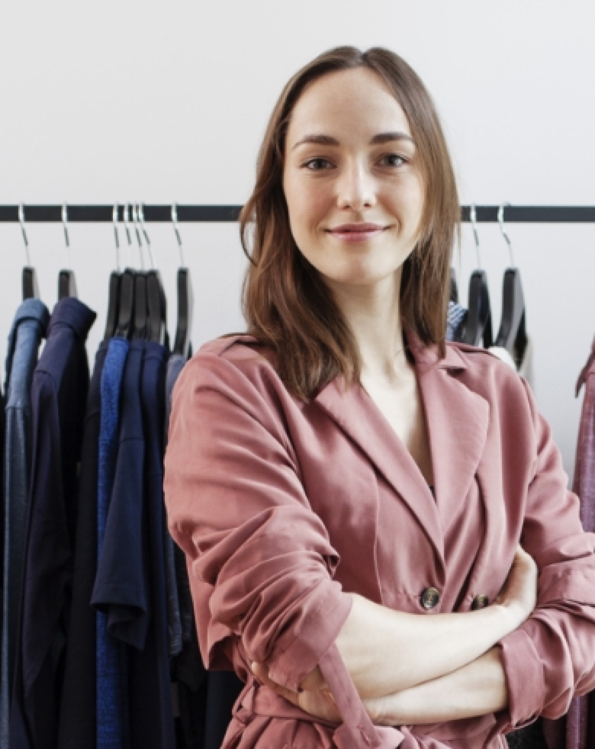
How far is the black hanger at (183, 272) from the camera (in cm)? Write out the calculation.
Edges: (177, 206), (178, 355)
Actual size ≈ 16.7 cm
Size in pixels = √((178 − 177)² + (355 − 206)²) = 149 px
Focal length ≈ 1720 px
Distance from the camera = focal length × actual size ÷ size in pixels = 1720 × 16.7 ÷ 149 = 192.8 cm
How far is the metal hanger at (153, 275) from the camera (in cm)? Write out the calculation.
Edges: (140, 205), (152, 341)
Actual size ≈ 15.3 cm
Size in pixels = √((152 − 140)² + (341 − 205)²) = 137 px
Distance from the camera = focal length × actual size ÷ size in pixels = 1720 × 15.3 ÷ 137 = 192.1 cm
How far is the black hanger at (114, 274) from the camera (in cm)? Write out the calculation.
Edges: (118, 206), (109, 339)
Actual size ≈ 15.0 cm
Size in pixels = √((118 − 109)² + (339 − 206)²) = 133 px
Distance from the camera = focal length × actual size ÷ size in pixels = 1720 × 15.0 ÷ 133 = 194.0 cm
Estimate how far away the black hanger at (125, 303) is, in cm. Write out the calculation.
Edges: (129, 269), (123, 337)
Actual size ≈ 7.6 cm
Size in pixels = √((129 − 123)² + (337 − 269)²) = 68 px
Distance from the camera = focal length × actual size ÷ size in pixels = 1720 × 7.6 ÷ 68 = 192.2 cm
